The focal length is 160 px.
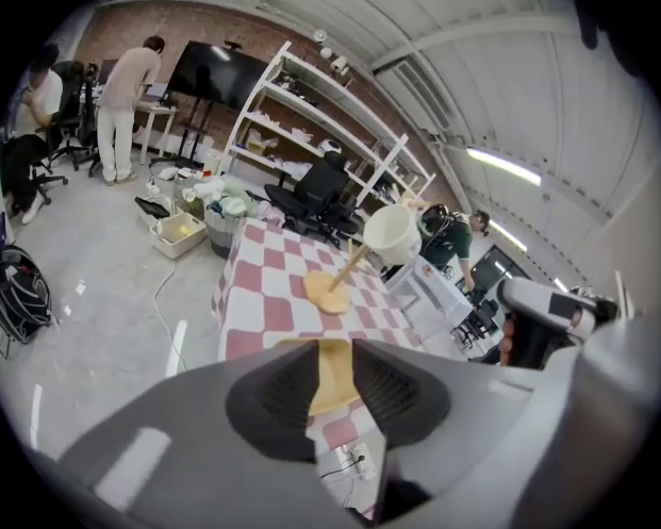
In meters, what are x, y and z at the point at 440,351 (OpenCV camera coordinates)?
(1.911, 1.528, 2.272)

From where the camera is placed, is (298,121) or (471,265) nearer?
(298,121)

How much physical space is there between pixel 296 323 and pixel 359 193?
303.5 cm

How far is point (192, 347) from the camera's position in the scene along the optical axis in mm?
578

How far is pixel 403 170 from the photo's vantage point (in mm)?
2825

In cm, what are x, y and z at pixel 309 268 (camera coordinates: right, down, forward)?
(-6.7, 1.3, 50.3)

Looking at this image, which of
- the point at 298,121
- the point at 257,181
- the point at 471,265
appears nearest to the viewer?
the point at 298,121

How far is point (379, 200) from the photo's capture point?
3053 mm

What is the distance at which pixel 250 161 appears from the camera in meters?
2.075

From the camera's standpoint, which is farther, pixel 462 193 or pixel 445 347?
pixel 462 193

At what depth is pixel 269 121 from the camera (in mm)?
1460

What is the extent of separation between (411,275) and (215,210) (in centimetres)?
170.6

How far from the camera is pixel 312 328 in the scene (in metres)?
0.340

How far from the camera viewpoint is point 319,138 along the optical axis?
211.6cm

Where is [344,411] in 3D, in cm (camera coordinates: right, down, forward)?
(2.5, 26.6, 22.9)

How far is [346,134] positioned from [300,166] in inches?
28.89

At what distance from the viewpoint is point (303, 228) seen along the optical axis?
2.266 metres

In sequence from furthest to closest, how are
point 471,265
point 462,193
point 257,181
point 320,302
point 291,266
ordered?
point 471,265 → point 462,193 → point 257,181 → point 291,266 → point 320,302

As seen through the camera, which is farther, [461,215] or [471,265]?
[471,265]

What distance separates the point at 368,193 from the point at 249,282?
3.075 m

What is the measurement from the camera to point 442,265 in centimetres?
162.7

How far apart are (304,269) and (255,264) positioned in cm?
15.2

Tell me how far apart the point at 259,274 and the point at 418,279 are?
1455mm
